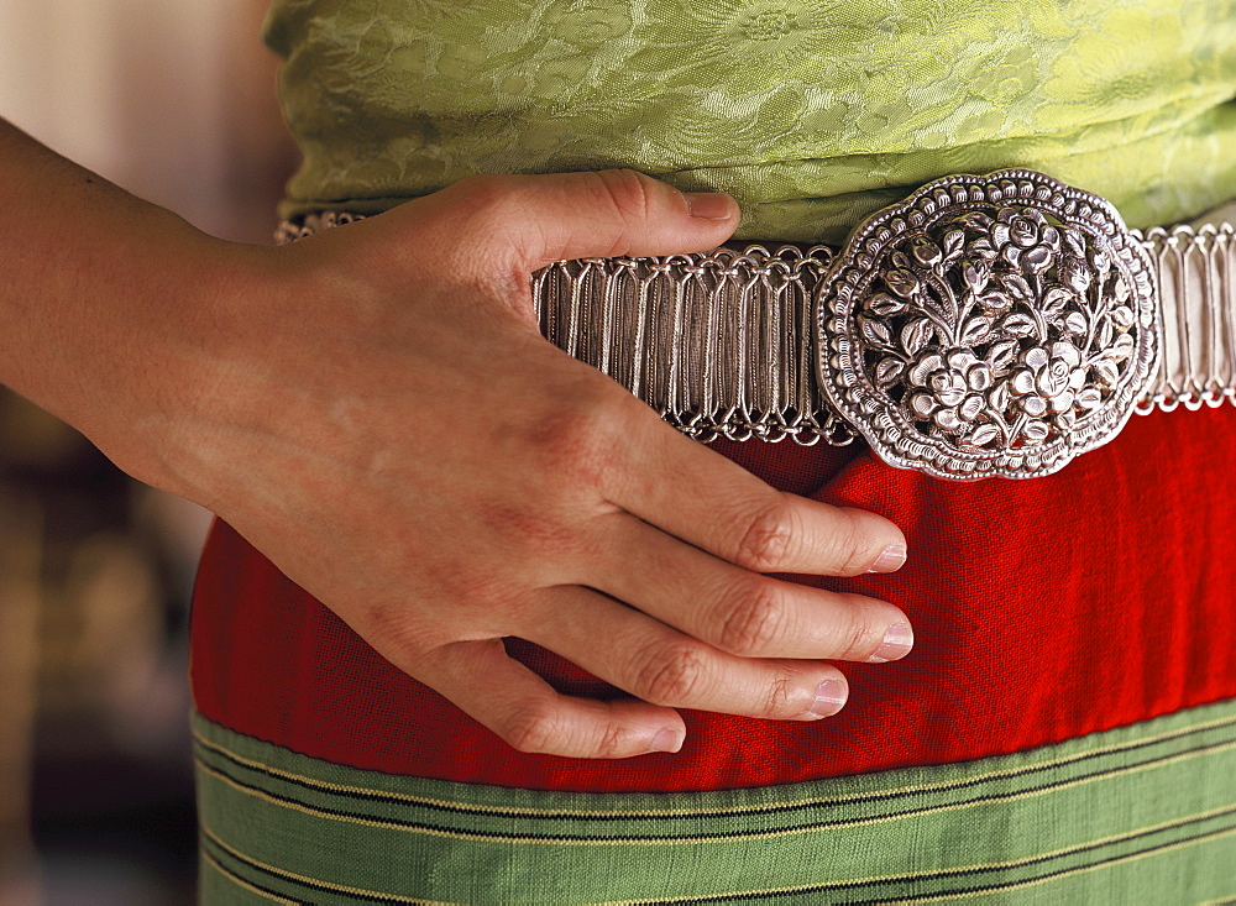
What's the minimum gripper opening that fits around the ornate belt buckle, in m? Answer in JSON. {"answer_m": 0.075}
